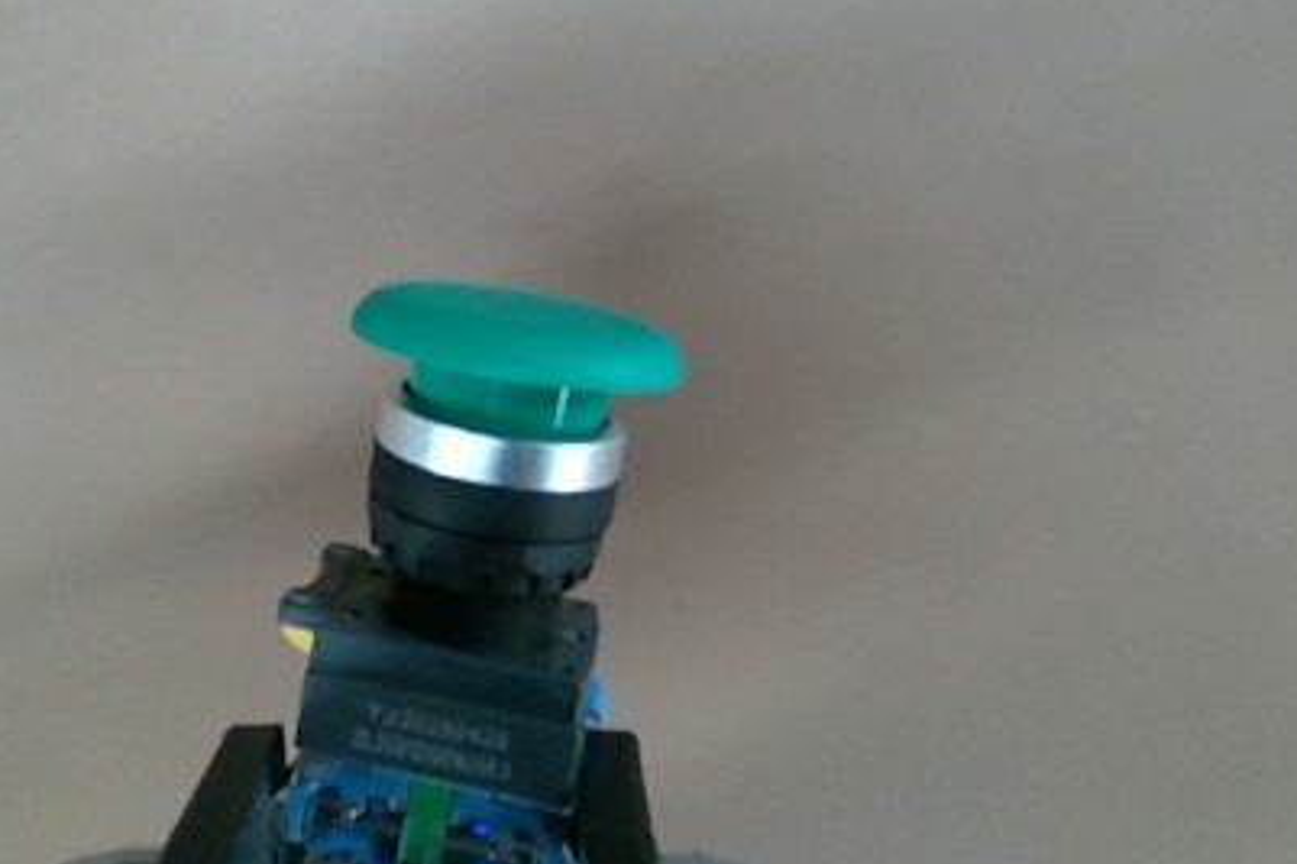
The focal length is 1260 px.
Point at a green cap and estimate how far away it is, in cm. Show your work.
Pixel: (512, 338)
Endpoints: (376, 344), (674, 385)
Size in pixels = √((674 − 376)² + (385 − 344)²) = 301 px
Actual size ≈ 3.5 cm
Depth = focal length × actual size ÷ size in pixels = 1260 × 3.5 ÷ 301 = 14.7 cm
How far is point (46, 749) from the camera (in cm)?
33.0
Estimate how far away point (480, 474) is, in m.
0.140
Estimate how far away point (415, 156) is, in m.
0.283
